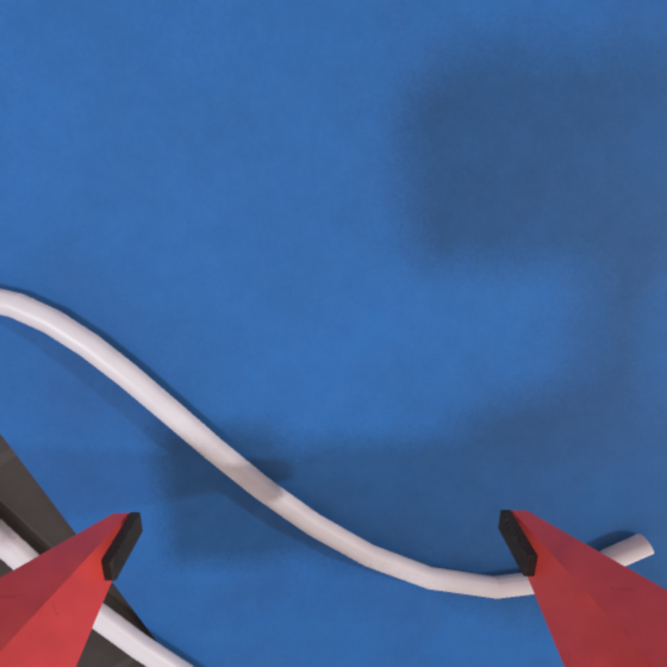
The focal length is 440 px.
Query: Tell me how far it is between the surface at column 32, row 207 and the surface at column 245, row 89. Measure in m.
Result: 0.054 metres
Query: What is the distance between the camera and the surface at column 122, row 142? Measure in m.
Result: 0.096 metres
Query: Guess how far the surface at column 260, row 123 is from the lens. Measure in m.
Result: 0.097 metres
